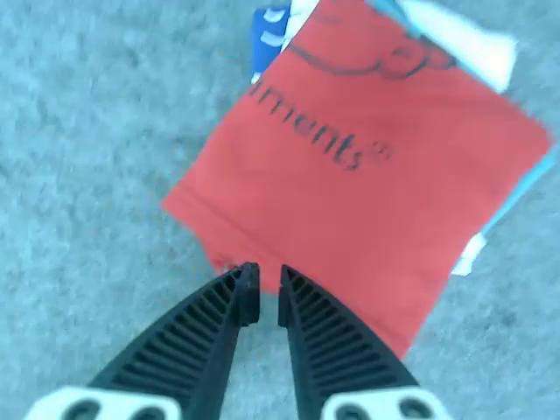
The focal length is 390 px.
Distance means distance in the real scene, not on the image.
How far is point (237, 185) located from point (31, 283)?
161 millimetres

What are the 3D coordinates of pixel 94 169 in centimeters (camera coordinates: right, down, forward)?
(-12.5, -2.7, 25.6)

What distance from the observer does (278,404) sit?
29.1 cm

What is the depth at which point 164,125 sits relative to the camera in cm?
26.0

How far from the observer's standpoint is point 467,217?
0.671 ft

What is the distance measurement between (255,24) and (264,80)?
50 mm

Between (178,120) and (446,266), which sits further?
(178,120)

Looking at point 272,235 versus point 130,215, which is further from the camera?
point 130,215

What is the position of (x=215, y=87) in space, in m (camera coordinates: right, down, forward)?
(-0.049, -0.081, 0.263)

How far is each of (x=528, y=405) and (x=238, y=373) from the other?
24.2 centimetres

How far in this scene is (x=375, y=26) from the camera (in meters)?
0.223

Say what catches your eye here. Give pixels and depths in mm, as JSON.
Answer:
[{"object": "blue patterned shirt", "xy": [264, 35], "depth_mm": 243}, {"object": "red folded shirt", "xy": [367, 201], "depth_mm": 208}]

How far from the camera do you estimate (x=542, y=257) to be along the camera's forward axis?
0.314 metres

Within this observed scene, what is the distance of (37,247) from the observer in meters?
0.255

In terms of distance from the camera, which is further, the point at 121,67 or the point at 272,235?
the point at 121,67

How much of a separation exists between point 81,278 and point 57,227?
37mm

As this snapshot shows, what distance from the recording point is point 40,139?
24.9 centimetres

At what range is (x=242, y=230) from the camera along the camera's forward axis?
0.201 m
